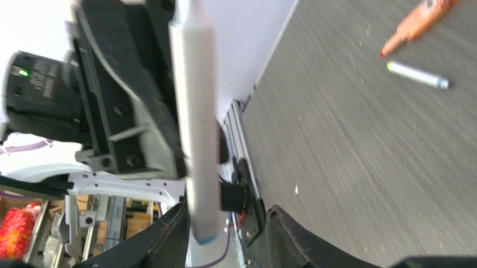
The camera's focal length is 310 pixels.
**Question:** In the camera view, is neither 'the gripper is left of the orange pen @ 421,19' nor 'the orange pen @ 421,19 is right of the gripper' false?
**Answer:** yes

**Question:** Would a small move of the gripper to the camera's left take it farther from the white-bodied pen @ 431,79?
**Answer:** yes

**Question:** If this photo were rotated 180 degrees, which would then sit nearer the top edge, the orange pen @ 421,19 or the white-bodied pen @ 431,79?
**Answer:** the white-bodied pen

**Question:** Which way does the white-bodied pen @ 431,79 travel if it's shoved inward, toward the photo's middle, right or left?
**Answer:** left

